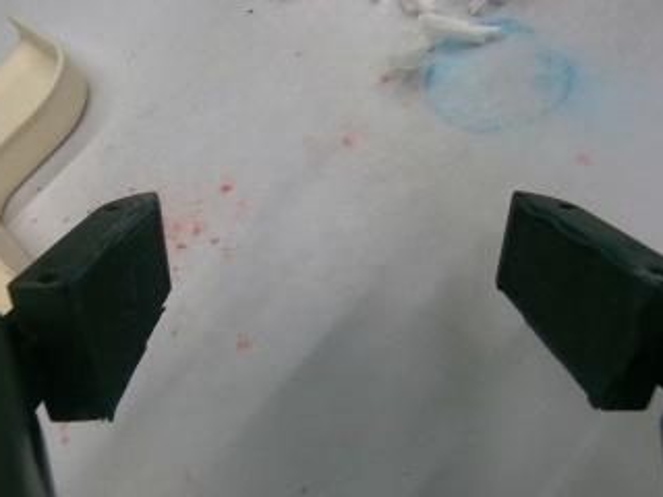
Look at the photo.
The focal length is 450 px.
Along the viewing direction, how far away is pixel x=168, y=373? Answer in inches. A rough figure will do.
Roughly 5 in.
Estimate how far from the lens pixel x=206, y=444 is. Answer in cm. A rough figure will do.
Around 12 cm.
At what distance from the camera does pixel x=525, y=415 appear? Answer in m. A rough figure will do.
Roughly 0.10 m from the viewpoint.
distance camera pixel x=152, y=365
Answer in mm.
About 135 mm from the camera.
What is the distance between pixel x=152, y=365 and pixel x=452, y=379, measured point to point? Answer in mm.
They're about 88 mm apart.
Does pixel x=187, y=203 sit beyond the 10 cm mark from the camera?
Yep
